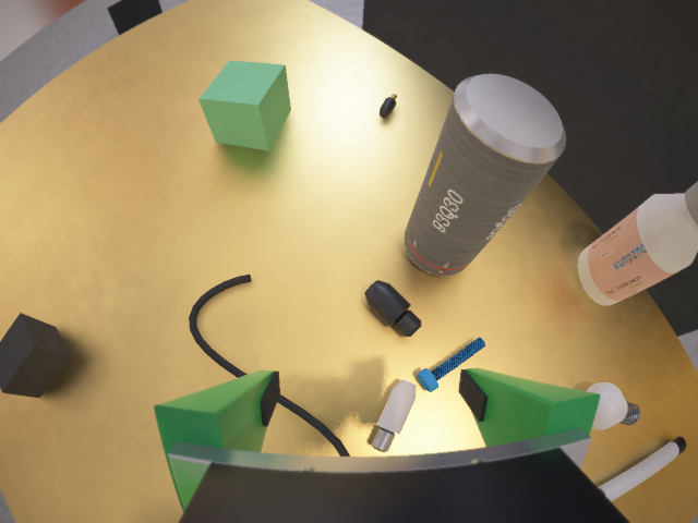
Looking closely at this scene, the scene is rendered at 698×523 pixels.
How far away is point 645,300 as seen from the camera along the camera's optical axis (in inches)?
9.12

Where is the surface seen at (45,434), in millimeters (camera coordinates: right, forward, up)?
(-242, 173, -138)

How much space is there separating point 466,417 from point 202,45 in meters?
0.475

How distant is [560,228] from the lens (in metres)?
0.255

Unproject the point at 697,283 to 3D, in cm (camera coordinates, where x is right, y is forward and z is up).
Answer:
(58.0, 36.2, -3.7)

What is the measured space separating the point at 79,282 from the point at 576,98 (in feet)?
2.186

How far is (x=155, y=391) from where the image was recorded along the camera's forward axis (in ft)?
0.646

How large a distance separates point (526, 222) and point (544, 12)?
0.382m

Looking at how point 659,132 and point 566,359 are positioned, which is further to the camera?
point 659,132

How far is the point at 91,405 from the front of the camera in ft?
0.616

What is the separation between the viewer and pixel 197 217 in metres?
0.248

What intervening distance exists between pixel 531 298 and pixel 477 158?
0.151 meters

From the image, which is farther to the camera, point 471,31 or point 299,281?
point 471,31

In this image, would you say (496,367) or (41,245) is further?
(41,245)

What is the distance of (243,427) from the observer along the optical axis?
0.079 metres

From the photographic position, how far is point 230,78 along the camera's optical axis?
23.7 centimetres

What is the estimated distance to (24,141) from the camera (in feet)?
0.950
